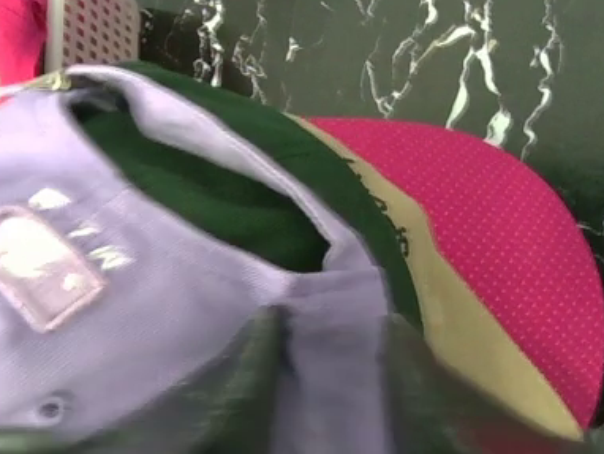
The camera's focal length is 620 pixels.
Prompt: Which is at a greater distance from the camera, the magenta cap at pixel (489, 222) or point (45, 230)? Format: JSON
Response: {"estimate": "magenta cap at pixel (489, 222)"}

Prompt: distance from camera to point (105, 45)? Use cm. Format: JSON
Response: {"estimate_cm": 46}

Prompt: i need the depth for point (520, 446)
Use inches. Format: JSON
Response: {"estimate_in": 3}

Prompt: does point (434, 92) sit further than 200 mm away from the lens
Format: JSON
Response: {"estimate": true}

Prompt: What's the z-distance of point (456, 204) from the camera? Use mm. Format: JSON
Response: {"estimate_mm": 208}

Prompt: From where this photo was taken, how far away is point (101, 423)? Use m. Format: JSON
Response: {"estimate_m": 0.13}

